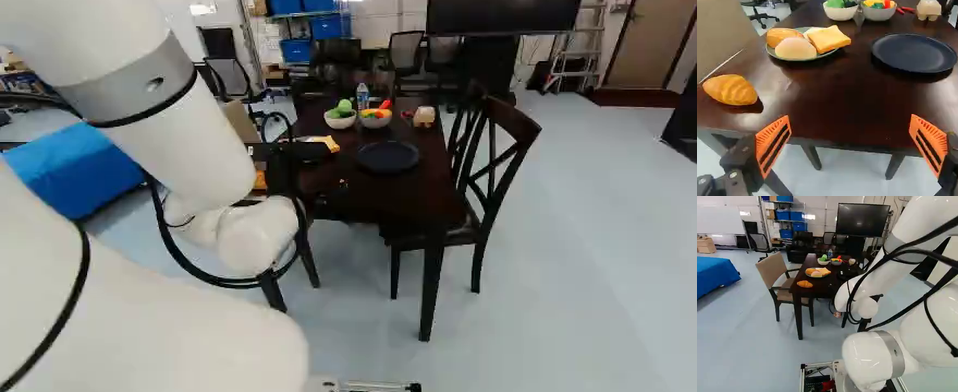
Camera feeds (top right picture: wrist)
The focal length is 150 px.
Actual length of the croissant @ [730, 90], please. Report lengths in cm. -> 11.4 centimetres.
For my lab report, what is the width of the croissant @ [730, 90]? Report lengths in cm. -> 6.8 centimetres.
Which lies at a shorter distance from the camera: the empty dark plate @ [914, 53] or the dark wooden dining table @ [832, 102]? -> The dark wooden dining table.
